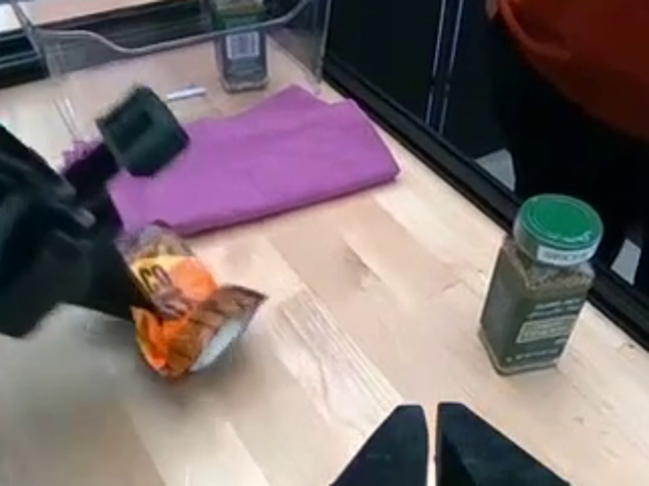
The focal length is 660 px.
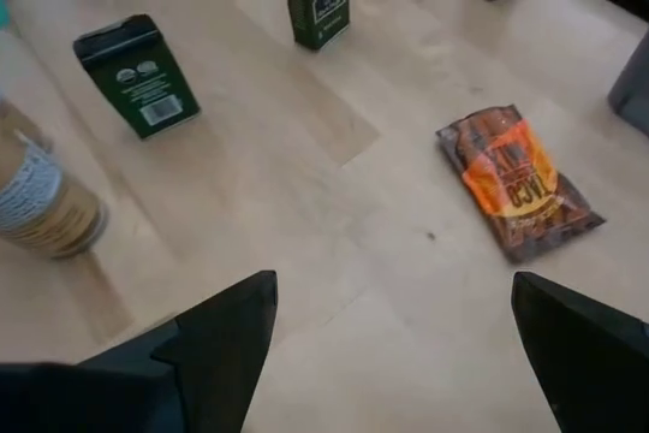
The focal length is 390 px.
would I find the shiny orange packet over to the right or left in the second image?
right
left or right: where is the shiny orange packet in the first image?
left
